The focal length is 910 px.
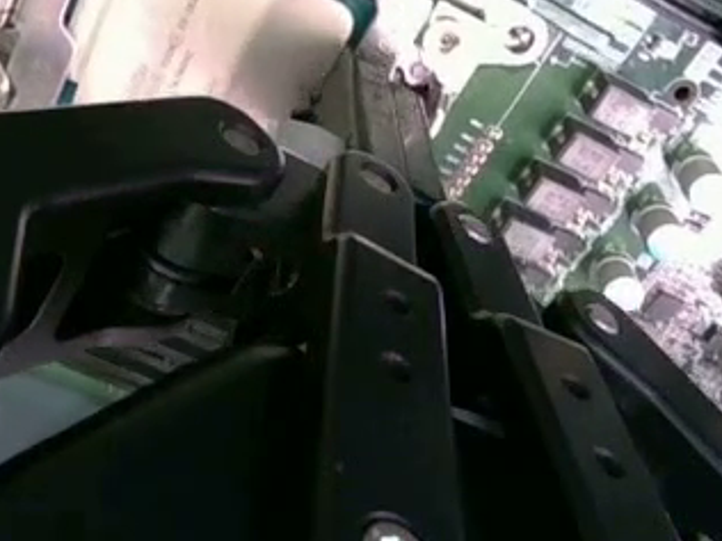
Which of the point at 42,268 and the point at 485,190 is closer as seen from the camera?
the point at 42,268

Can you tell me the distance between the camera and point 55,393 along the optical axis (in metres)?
0.205

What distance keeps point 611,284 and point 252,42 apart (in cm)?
8.4

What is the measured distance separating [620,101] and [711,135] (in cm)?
2.3

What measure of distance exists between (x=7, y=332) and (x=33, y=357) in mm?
25

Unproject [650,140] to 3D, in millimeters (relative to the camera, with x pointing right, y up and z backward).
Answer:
(53, 24, -170)

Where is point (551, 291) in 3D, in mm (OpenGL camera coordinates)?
(39, -4, -190)

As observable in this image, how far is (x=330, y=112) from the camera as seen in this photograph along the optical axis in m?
0.151

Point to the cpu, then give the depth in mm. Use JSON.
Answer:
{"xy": [202, 21], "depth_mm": 148}

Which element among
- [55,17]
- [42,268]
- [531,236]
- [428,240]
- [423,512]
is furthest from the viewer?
[531,236]

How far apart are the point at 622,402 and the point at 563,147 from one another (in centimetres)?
6.4

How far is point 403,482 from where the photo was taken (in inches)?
2.80

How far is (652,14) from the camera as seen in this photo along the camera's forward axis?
156 mm

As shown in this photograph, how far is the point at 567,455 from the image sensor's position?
0.085m

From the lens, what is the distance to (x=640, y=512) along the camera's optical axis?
8.3cm

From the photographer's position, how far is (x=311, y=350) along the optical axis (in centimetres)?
8.6

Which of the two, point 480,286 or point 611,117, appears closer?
point 480,286

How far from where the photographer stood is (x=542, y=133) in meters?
0.170
